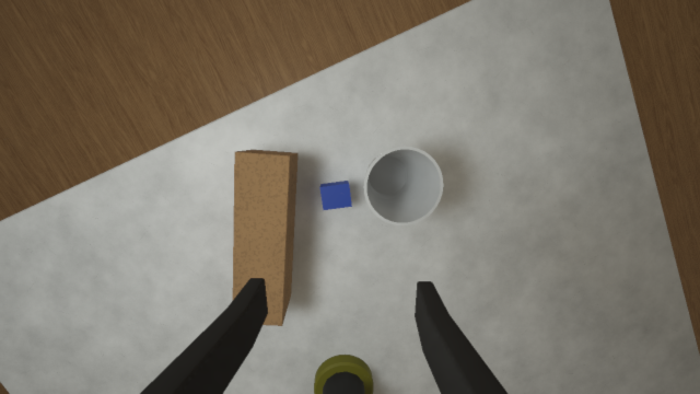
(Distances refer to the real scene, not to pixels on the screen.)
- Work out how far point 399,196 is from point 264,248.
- 0.183 m
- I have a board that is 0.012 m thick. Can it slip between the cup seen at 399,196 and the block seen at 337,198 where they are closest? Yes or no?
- yes
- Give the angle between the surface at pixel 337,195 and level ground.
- 0 degrees
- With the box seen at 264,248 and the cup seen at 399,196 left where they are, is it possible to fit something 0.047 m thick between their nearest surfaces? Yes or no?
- yes
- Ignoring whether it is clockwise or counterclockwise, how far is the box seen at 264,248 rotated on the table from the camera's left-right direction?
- 85 degrees
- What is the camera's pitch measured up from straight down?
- 11 degrees
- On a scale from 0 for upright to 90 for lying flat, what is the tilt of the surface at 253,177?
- 90 degrees
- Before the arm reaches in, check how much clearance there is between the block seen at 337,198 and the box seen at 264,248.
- 0.033 m
